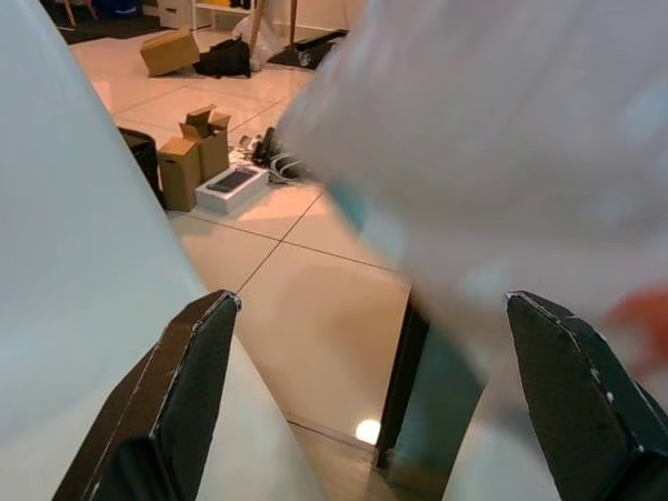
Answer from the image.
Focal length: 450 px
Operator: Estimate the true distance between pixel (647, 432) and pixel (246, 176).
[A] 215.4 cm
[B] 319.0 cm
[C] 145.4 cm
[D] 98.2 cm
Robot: [C] 145.4 cm
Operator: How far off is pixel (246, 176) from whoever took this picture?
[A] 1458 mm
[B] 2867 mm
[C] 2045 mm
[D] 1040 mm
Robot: [A] 1458 mm
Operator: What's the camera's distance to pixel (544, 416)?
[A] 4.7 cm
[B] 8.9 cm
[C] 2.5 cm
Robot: [B] 8.9 cm
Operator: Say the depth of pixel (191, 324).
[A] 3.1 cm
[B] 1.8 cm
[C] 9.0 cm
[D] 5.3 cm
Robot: [C] 9.0 cm
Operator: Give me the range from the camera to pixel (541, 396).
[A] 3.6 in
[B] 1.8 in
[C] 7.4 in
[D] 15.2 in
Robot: [A] 3.6 in
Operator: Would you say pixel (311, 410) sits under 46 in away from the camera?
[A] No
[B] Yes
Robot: [B] Yes
